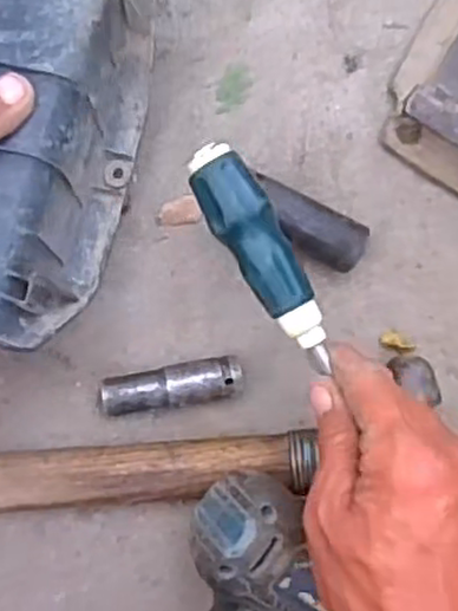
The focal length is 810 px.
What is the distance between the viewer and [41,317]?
1.193 feet

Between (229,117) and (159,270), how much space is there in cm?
9.4

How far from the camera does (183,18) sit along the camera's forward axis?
445mm

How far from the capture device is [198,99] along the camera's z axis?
45.2cm

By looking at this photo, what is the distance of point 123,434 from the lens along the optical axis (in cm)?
45.6

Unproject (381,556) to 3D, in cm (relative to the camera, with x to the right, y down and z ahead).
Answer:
(5.8, 9.7, 32.9)

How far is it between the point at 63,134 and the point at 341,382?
169 mm

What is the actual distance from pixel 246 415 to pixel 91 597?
0.14 meters

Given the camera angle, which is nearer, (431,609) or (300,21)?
(431,609)

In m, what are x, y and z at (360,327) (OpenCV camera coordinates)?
(0.074, 0.012, 0.484)

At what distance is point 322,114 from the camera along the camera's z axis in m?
0.47

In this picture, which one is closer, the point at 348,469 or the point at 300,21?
the point at 348,469

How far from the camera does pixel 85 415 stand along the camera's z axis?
451mm

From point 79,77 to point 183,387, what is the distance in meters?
0.17

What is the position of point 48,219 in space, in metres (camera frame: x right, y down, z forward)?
(-0.084, -0.040, 0.368)

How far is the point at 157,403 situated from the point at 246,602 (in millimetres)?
109

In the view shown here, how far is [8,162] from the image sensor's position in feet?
1.15

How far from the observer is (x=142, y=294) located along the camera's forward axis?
1.489 ft

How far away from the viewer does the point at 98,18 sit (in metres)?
0.37

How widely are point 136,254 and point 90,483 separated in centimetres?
12.7
